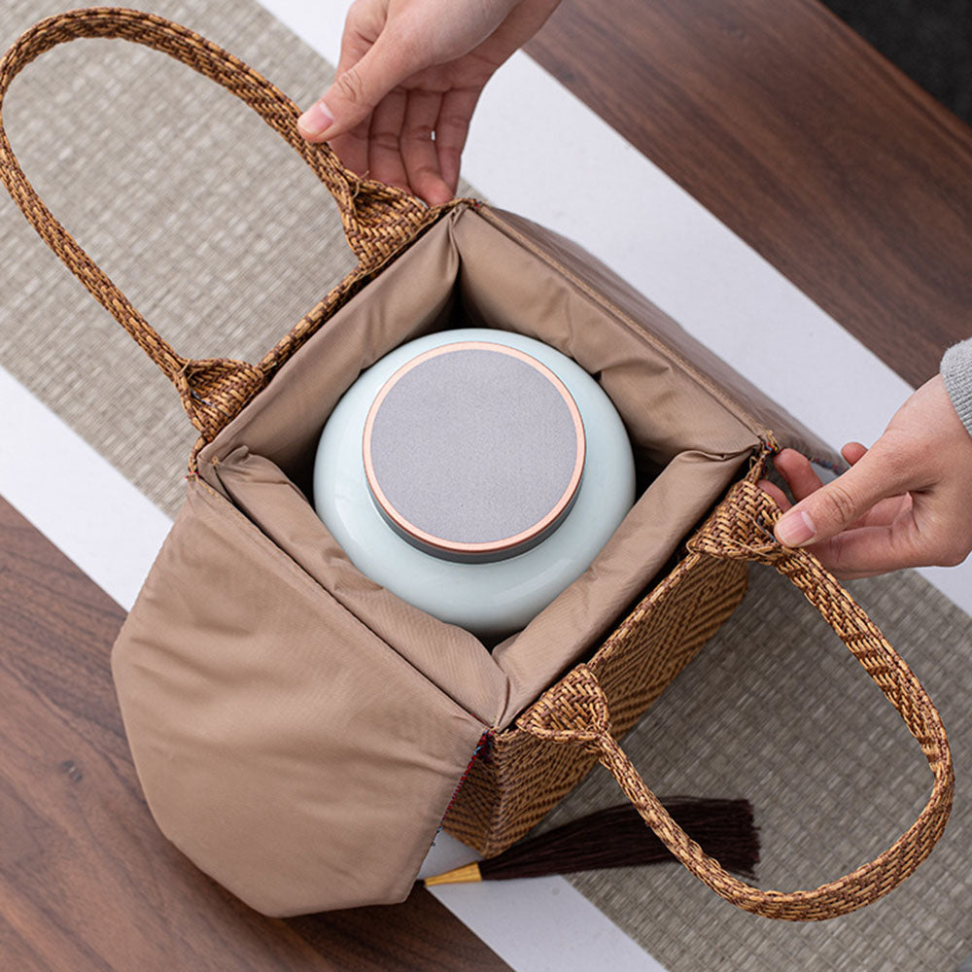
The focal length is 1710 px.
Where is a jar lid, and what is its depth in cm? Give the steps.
Location: (473, 450)
Edges: (364, 448), (584, 454)
Apparent size = √((584 - 364)² + (454 - 448)²) = 220 px
Actual size ≈ 11.1 cm
Distance from the camera = focal length · actual size / apparent size = 1710 · 11.1 / 220 = 86.3 cm
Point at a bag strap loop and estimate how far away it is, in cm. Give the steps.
Location: (859, 636)
Edges: (688, 546), (883, 892)
Apparent size = √((883 - 688)² + (892 - 546)²) = 397 px
Actual size ≈ 19.6 cm
Distance from the camera = focal length · actual size / apparent size = 1710 · 19.6 / 397 = 84.4 cm
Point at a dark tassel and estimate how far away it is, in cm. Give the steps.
Location: (623, 841)
Edges: (425, 879), (754, 826)
Apparent size = √((754 - 425)² + (879 - 826)²) = 333 px
Actual size ≈ 21.1 cm
Distance from the camera = focal length · actual size / apparent size = 1710 · 21.1 / 333 = 108.4 cm
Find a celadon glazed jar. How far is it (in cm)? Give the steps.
Location: (474, 474)
Edges: (314, 471), (632, 480)
Apparent size = √((632 - 314)² + (480 - 471)²) = 318 px
Actual size ≈ 16.3 cm
Distance from the camera = focal length · actual size / apparent size = 1710 · 16.3 / 318 = 87.7 cm
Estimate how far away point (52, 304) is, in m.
1.18
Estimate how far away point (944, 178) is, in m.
1.15
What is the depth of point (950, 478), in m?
0.94
